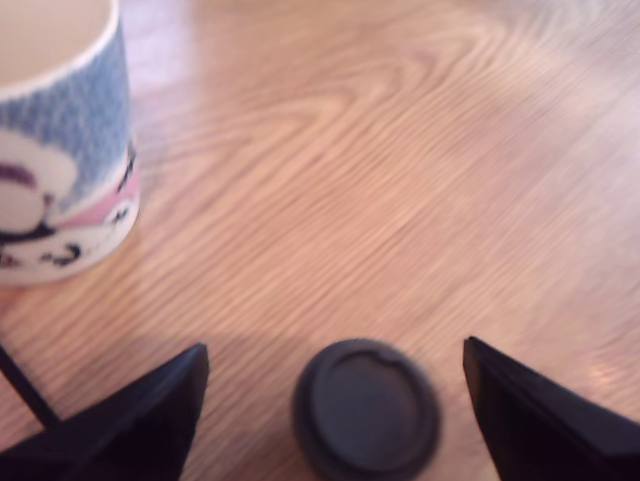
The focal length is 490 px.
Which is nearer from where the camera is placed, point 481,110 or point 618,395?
point 618,395

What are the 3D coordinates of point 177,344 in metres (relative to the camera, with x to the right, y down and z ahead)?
(-0.047, 0.035, 0.162)

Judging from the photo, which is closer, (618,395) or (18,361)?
(18,361)

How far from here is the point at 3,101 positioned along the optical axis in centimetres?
10.7

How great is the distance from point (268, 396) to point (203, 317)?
3.6 cm

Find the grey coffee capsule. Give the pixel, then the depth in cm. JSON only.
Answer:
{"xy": [367, 414], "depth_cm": 14.8}

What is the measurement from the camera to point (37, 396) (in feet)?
0.472

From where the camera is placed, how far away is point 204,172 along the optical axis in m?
0.209

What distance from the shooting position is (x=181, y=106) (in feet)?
0.759

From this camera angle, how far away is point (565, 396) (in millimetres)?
96

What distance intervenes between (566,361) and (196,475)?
0.439ft

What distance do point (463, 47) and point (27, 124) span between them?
0.262 m

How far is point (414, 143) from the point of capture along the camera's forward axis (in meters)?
0.242

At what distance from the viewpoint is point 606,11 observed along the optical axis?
367mm

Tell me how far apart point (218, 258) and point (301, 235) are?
0.034 meters

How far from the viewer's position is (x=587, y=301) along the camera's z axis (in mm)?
200

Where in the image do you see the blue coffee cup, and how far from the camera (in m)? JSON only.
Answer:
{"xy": [40, 155], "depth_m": 0.123}

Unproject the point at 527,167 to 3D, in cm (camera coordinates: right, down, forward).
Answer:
(10.2, -3.6, 24.5)

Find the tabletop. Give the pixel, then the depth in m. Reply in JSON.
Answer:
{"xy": [397, 146], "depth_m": 0.239}

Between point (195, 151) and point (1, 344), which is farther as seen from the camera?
point (195, 151)
